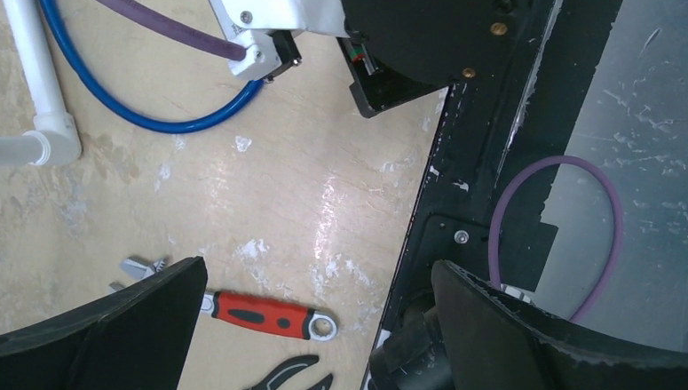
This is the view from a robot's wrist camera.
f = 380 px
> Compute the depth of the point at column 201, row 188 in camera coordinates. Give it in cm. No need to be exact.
39 centimeters
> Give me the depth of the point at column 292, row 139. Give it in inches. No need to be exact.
15 inches
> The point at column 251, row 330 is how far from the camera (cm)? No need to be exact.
41 centimeters
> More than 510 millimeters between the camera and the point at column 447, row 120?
no
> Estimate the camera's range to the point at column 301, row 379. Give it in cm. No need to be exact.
41 centimeters
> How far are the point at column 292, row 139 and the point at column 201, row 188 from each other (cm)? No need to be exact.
11 centimeters
